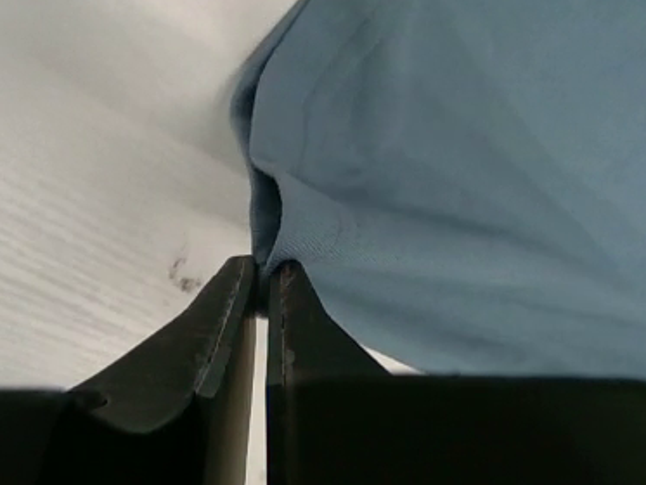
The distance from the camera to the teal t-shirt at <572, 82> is 19 cm.
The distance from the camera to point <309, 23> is 18 cm.
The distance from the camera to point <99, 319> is 23 cm.
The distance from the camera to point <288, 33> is 18 cm.
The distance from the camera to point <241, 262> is 14 cm.
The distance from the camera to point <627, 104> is 21 cm.
